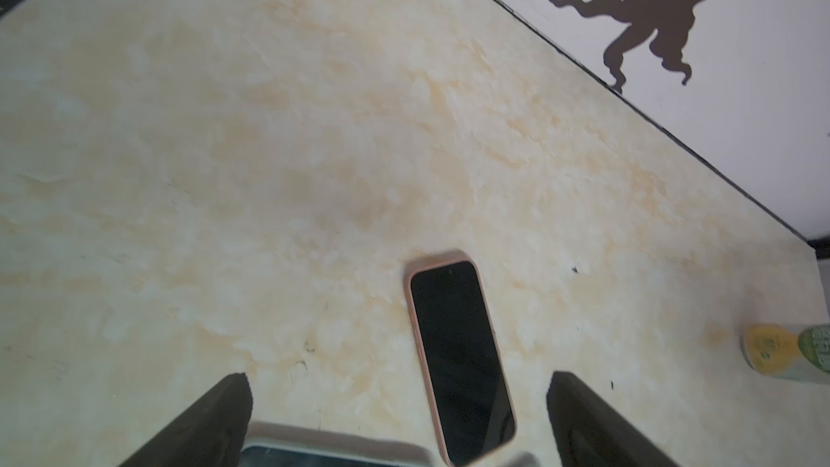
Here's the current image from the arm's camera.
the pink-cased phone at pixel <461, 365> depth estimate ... 27.3 cm.
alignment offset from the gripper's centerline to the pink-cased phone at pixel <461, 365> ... 5.7 cm to the right; 14.4 cm down.
